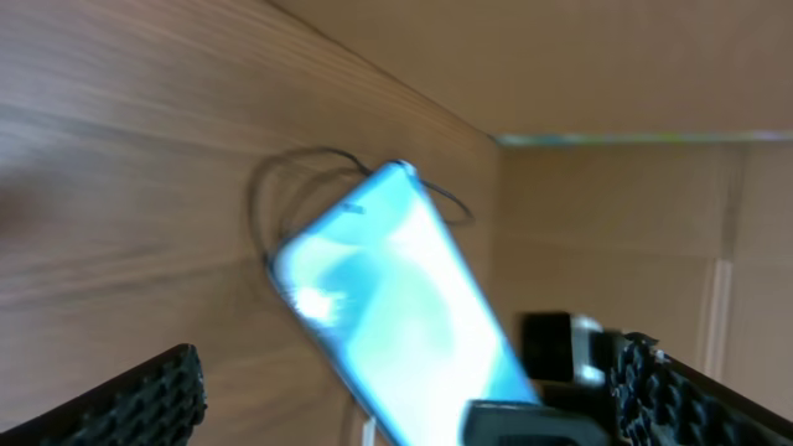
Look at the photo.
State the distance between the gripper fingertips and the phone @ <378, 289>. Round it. 0.05 m
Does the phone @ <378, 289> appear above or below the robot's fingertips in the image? above
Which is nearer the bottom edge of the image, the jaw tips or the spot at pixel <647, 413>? the spot at pixel <647, 413>
